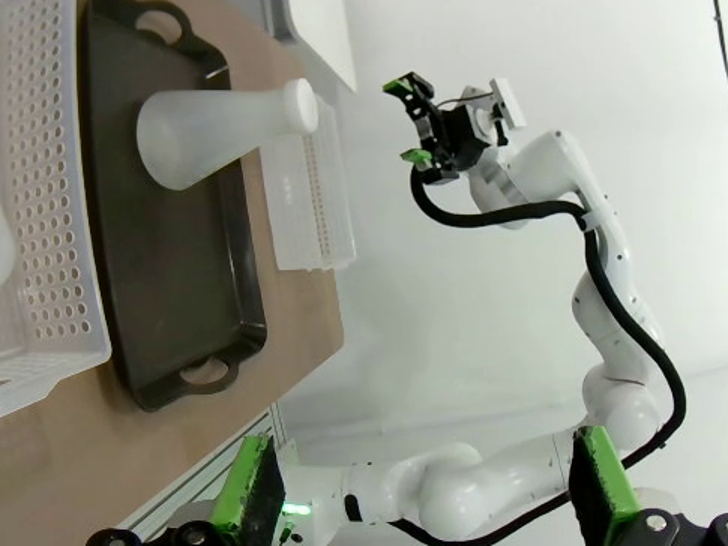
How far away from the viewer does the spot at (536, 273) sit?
171.6 cm, roughly.
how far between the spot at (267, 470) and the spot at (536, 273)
Around 169.0 cm.
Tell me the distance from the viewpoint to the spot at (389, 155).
I'd say 171.0 cm.
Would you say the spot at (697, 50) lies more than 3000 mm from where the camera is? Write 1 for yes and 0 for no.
0
